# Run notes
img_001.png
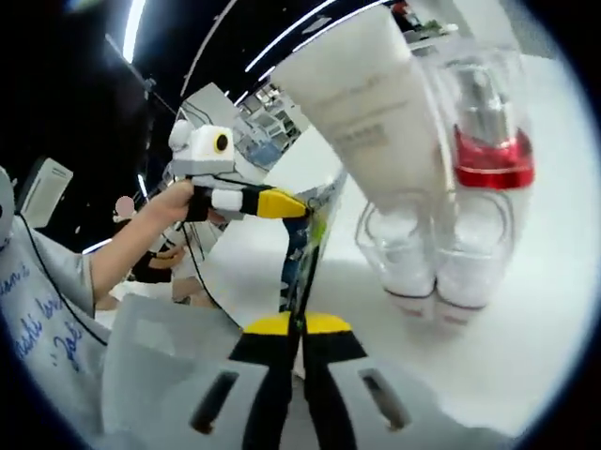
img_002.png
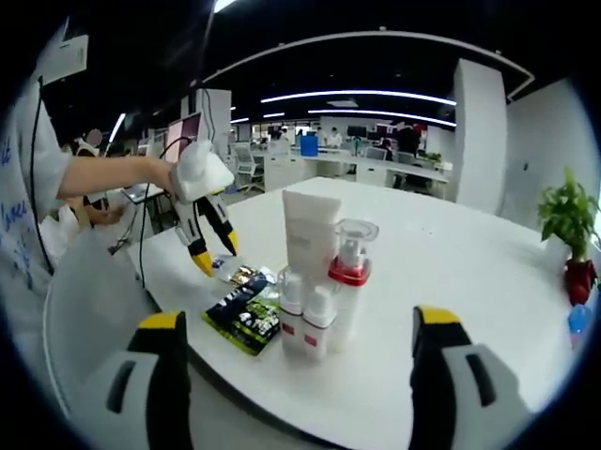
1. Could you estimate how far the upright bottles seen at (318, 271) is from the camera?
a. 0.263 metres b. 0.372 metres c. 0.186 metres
c.
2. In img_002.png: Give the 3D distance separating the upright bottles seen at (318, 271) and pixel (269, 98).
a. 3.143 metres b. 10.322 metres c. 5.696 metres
c.
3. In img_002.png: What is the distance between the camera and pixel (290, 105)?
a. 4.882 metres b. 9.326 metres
a.
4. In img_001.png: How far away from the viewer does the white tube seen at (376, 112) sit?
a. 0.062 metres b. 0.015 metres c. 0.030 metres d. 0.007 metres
a.
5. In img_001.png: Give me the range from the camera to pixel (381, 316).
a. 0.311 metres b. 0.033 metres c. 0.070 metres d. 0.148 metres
d.
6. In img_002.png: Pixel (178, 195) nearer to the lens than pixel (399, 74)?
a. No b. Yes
b.
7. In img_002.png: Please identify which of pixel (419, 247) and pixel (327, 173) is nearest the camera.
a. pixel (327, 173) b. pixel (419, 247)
b.
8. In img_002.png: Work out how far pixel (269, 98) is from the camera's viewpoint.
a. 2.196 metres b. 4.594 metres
b.
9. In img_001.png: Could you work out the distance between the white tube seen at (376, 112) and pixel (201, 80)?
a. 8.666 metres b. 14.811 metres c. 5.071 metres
c.
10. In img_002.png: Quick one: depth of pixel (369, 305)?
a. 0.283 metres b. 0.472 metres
a.
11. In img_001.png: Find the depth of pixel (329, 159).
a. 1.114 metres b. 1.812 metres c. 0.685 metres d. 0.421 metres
d.
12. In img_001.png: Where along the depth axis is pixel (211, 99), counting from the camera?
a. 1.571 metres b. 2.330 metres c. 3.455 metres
c.
